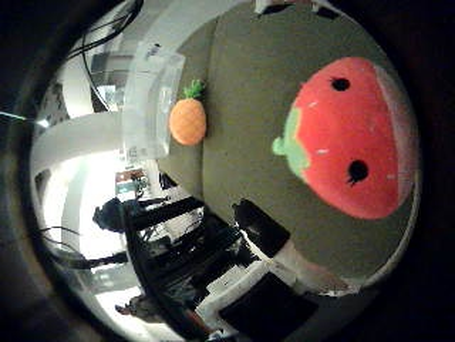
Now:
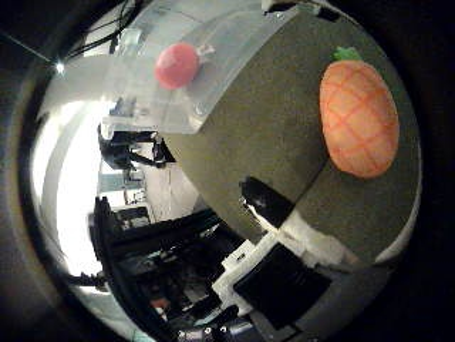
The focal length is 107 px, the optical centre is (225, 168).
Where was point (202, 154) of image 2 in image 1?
[174, 163]
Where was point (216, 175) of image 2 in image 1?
[180, 171]
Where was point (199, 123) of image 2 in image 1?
[167, 149]
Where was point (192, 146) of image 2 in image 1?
[170, 161]
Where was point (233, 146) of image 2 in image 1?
[180, 153]
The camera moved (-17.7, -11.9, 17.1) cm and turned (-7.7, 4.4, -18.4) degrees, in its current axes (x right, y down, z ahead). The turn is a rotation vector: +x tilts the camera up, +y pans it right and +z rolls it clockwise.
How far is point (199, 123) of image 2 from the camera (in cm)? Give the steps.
Same point in image 1: (167, 149)
Lens distortion: too large to triangulate
Estimated depth ~ 20.7 cm
